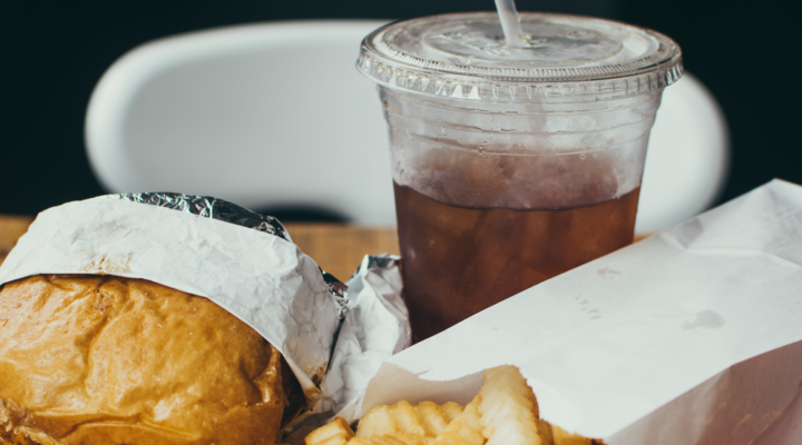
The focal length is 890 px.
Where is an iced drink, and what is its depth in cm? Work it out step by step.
Position in the image: (511, 149)
Endpoints: (413, 336), (598, 20)
Size in the image = √((598 - 413)² + (336 - 20)²) = 366 px
True size ≈ 11.6 cm
Depth = focal length × true size / size in the image = 890 × 11.6 / 366 = 28.2 cm
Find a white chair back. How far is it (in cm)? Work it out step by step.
Position in the image: (318, 127)
Endpoints: (90, 105), (723, 158)
Size in the image = √((723 - 90)² + (158 - 105)²) = 635 px
True size ≈ 39.5 cm
Depth = focal length × true size / size in the image = 890 × 39.5 / 635 = 55.4 cm
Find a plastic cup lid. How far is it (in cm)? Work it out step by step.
Position in the image: (524, 68)
Endpoints: (361, 55), (680, 59)
Size in the image = √((680 - 361)² + (59 - 55)²) = 319 px
True size ≈ 9.8 cm
Depth = focal length × true size / size in the image = 890 × 9.8 / 319 = 27.3 cm
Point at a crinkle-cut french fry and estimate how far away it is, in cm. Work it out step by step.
Position in the image: (408, 421)
Endpoints: (359, 426), (461, 411)
Size in the image = √((461 - 359)² + (426 - 411)²) = 103 px
True size ≈ 2.9 cm
Depth = focal length × true size / size in the image = 890 × 2.9 / 103 = 25.1 cm
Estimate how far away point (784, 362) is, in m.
0.248
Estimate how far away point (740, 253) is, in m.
0.282
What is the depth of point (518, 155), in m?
0.273
